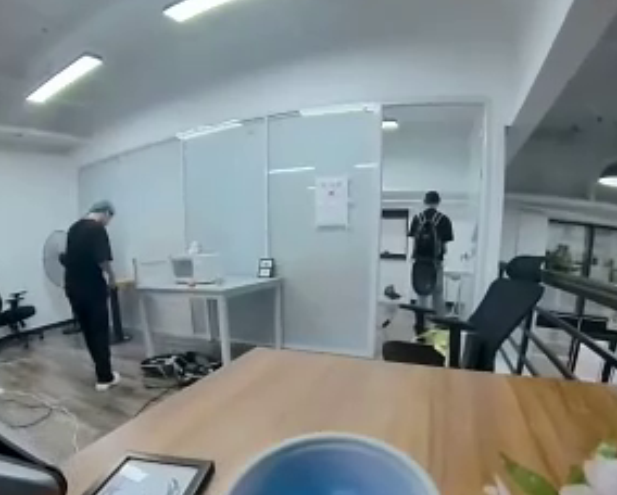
Operator: Which is the more distant of the spot at [492, 305] and the spot at [496, 200]?
Robot: spot at [496, 200]
Operator: Which is the more distant of the spot at [38, 292] and the spot at [296, 472]?
Robot: spot at [38, 292]
Operator: Which is the more distant of the spot at [209, 55] and the spot at [498, 94]?
Robot: spot at [209, 55]
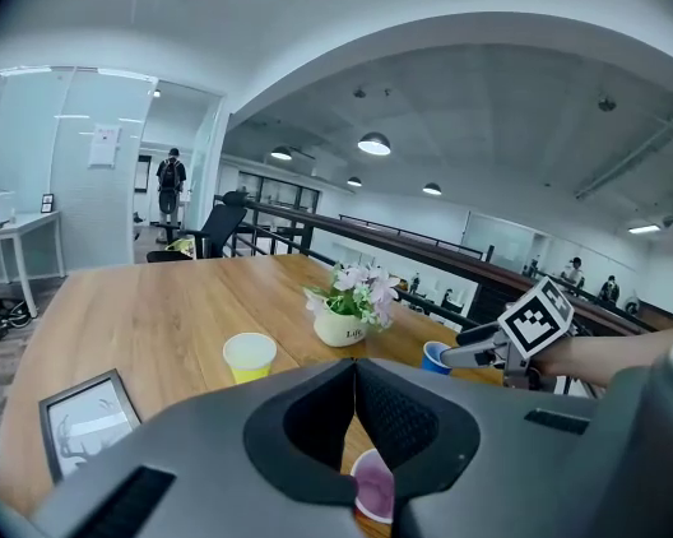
Operator: Which is the more distant of the spot at [430, 249] and the spot at [423, 100]?
Robot: spot at [423, 100]
Operator: Which is the more distant of the spot at [409, 228] and the spot at [435, 327]?
Robot: spot at [409, 228]
Operator: Which is the more distant of the spot at [416, 251] and the spot at [362, 163]?
Robot: spot at [362, 163]
